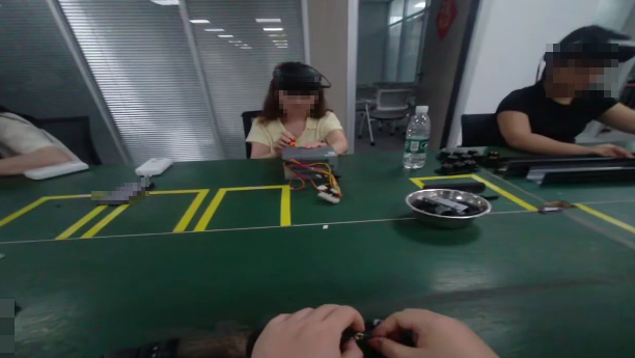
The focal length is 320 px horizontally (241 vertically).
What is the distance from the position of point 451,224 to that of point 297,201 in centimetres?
34.9

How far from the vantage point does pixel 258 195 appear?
32.41 inches

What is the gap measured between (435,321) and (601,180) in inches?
32.47

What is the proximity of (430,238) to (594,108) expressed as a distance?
4.027 feet

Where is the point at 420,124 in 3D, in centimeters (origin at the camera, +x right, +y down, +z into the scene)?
(29.4, -19.4, 94.9)

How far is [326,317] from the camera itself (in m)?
0.29

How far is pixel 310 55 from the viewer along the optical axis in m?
2.63

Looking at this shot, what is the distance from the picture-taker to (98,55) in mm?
2772

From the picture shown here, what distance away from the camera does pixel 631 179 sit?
803 mm

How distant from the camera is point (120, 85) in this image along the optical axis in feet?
9.68

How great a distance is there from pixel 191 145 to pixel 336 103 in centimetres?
148.5

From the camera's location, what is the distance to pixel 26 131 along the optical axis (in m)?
1.17

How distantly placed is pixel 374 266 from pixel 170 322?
11.98 inches

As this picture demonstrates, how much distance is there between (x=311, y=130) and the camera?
139.1 centimetres

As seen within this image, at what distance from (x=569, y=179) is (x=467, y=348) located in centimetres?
78.8

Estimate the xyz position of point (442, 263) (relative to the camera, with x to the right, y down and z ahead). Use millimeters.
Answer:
(204, 184, 491)

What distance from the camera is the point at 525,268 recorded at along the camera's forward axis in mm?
463

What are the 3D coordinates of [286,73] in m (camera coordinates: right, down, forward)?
(-0.107, -0.490, 1.266)
